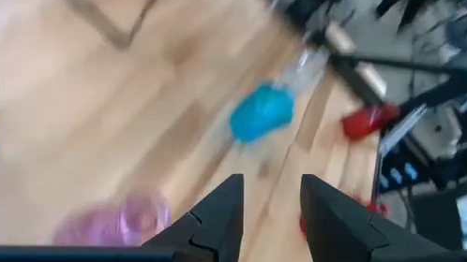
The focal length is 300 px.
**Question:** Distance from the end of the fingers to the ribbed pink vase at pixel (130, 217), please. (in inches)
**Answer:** 4.8

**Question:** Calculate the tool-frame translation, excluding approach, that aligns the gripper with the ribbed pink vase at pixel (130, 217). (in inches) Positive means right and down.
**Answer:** [-3.3, 2.3]

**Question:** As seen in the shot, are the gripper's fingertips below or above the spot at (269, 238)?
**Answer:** above

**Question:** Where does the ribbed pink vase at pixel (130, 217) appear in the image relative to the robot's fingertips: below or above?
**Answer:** below

